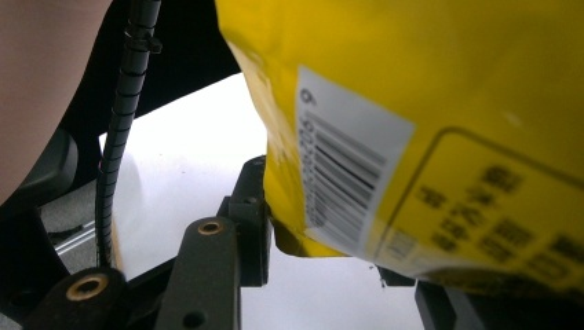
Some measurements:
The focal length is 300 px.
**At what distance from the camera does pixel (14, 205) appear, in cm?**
About 21.4 centimetres from the camera.

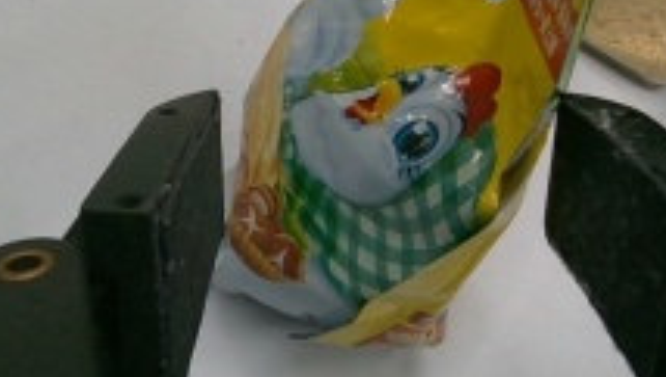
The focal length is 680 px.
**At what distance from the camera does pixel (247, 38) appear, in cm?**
About 25.7 centimetres from the camera.

